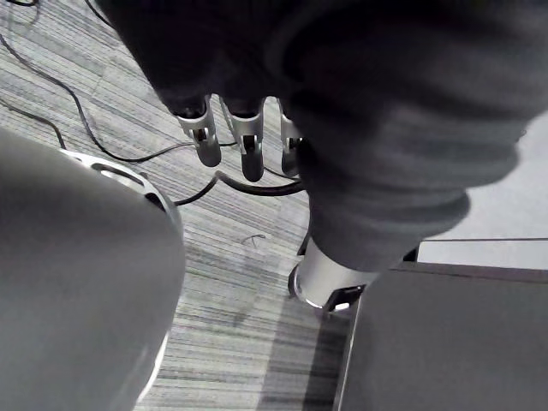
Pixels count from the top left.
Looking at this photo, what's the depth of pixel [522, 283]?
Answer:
310 mm
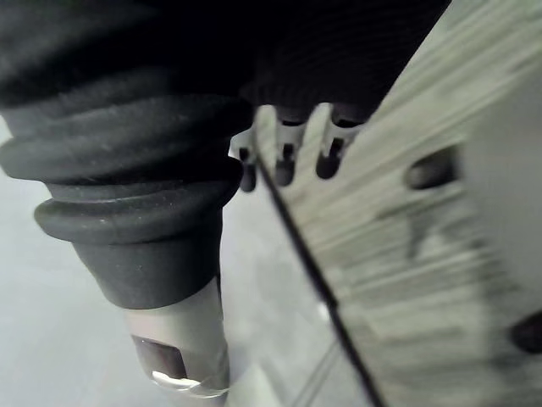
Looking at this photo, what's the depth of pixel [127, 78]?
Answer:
42 mm
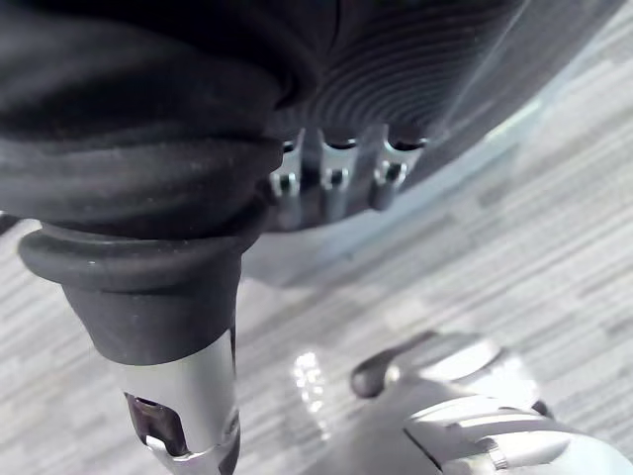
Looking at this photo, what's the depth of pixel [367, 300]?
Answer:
585 mm
